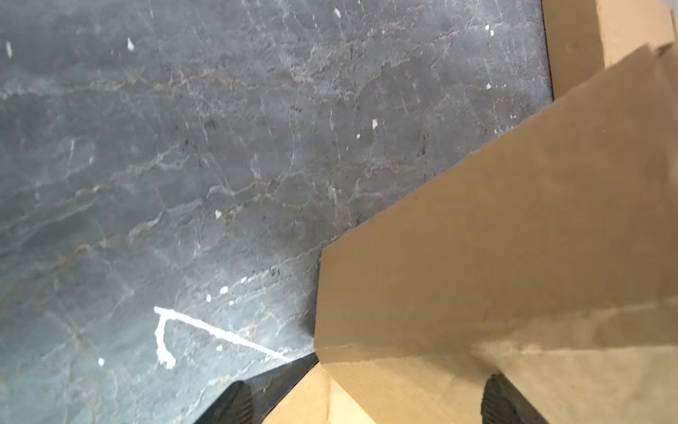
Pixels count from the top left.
> How far away does point (171, 17) sit from the point where this was shot? Reply in plain English.
The estimated depth of point (171, 17) from the camera is 16.7 cm.
> In this image, which is closer: point (635, 238) or point (36, 89)? Reply in plain English.
Comparing point (635, 238) with point (36, 89), the nearer to the camera is point (635, 238).
> Is the distance from the camera to point (23, 235) smaller than the distance from the camera to point (362, 190)?
yes
> What's the spatial distance between point (23, 235) and point (635, 238)? Reply in plain English.
Taking depth into account, point (23, 235) and point (635, 238) are 19.0 cm apart.
